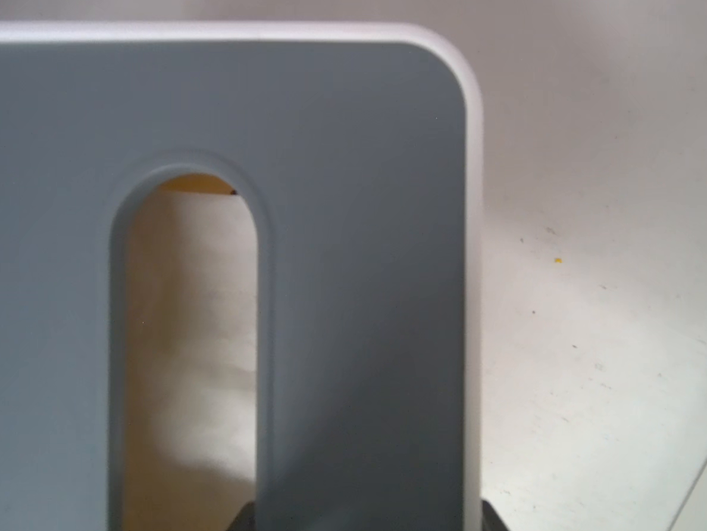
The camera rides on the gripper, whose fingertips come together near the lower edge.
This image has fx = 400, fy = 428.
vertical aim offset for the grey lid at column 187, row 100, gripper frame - 8.4 cm up
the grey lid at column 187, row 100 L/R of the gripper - Left
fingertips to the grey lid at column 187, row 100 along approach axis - 2.5 cm
